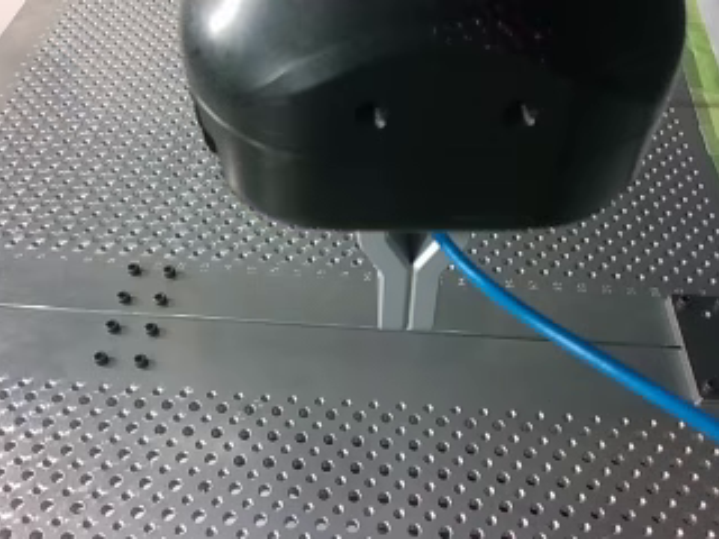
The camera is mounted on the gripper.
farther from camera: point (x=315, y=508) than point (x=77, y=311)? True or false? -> False
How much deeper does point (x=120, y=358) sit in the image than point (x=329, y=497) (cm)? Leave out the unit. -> 6.8
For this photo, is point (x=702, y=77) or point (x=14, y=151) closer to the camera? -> point (x=14, y=151)
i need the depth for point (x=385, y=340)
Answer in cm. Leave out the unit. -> 53.5
